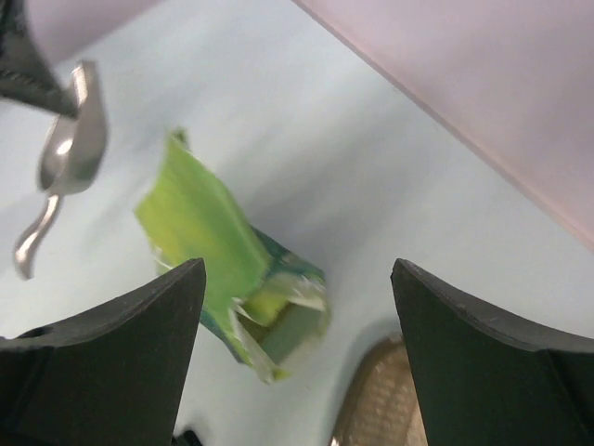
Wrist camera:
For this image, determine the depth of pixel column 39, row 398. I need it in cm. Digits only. 5.7
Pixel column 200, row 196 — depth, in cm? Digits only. 27.2
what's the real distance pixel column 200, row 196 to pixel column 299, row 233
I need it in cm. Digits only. 26.5
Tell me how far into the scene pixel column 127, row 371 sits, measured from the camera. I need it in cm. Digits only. 8.4
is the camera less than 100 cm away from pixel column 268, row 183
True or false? true
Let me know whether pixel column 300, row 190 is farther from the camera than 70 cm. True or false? false
